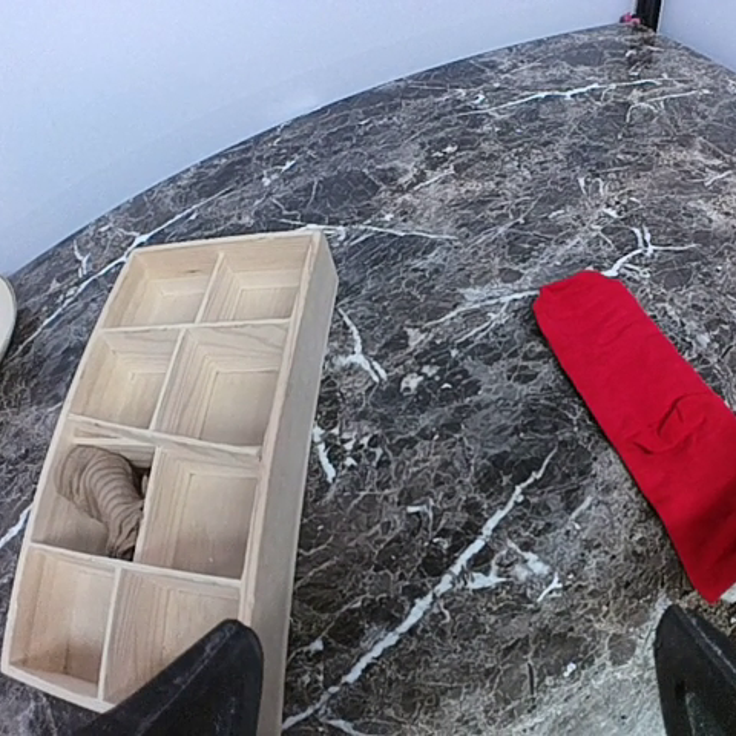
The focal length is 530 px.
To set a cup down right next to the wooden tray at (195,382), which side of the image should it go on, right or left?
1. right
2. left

2

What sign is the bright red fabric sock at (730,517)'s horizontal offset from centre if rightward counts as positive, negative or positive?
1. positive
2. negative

1

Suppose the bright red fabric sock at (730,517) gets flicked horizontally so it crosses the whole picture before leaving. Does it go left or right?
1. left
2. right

1

